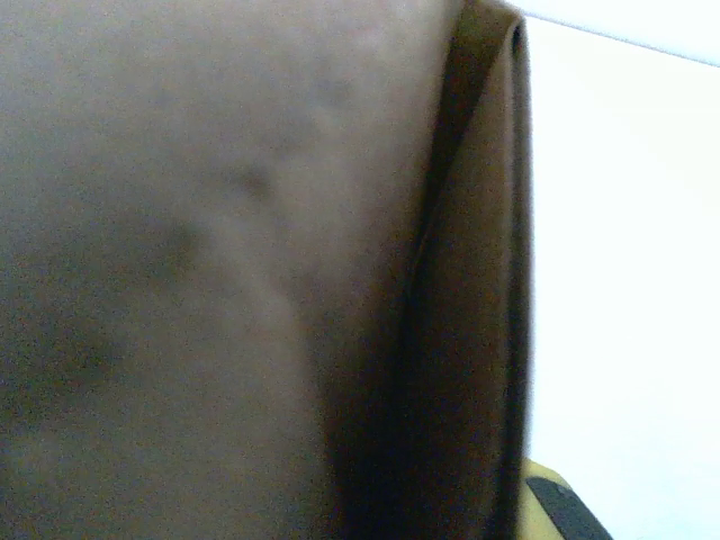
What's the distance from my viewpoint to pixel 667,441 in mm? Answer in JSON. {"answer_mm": 183}
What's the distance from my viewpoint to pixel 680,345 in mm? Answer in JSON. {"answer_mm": 207}
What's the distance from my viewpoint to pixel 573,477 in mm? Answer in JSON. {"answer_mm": 172}
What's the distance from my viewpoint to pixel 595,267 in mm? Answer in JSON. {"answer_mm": 226}
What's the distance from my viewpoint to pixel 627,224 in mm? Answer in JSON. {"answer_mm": 243}
